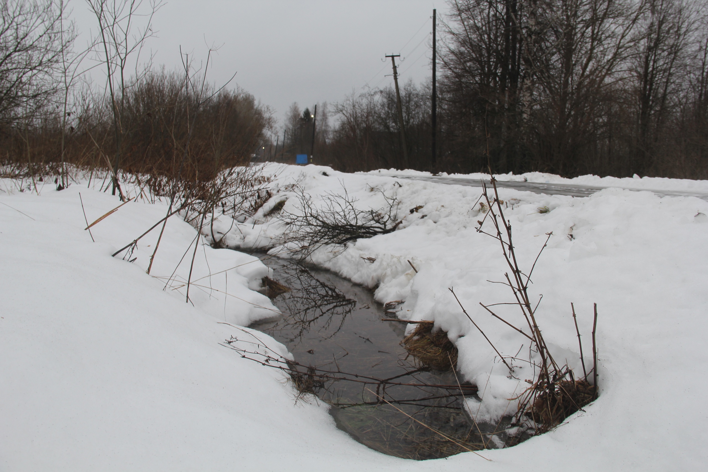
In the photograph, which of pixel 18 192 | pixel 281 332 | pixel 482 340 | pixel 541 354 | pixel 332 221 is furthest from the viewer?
pixel 332 221

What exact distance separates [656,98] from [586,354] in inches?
823

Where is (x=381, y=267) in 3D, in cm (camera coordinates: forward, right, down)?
(564, 38, 43)

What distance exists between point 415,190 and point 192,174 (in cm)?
413

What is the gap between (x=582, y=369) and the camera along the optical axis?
2.38 m

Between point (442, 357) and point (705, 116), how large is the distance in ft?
52.7

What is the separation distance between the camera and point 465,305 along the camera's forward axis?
3.54m

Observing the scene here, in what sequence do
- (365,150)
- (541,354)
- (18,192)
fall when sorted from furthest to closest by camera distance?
(365,150)
(18,192)
(541,354)

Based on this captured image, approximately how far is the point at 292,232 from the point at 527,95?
12882 mm

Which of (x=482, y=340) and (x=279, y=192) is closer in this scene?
(x=482, y=340)

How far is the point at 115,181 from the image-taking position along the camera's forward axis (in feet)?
17.7

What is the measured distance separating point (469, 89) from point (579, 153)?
6708 millimetres

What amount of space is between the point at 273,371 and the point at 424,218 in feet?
14.8

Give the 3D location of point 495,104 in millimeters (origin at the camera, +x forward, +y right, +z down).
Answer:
(16094, 5528, -5134)

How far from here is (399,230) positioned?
696 cm

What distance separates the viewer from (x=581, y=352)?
2170 millimetres

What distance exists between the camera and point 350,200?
9.20 meters

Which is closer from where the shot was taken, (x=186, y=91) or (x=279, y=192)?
(x=186, y=91)

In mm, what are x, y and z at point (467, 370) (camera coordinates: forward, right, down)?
(3119, 858, 1014)

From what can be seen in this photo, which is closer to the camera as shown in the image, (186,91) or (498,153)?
(186,91)

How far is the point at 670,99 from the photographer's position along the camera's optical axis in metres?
17.8

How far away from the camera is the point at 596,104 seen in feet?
43.1

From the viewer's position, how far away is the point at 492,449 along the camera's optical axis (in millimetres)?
2035
